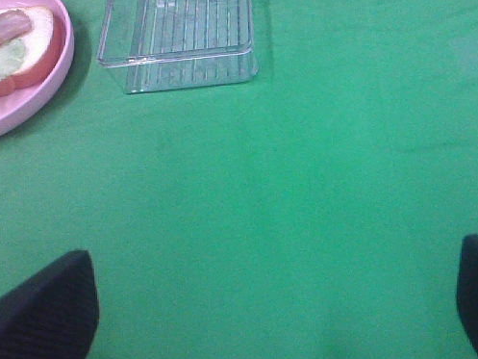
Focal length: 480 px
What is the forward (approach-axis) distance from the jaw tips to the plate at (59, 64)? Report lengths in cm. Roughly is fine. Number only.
33

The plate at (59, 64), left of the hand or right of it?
left

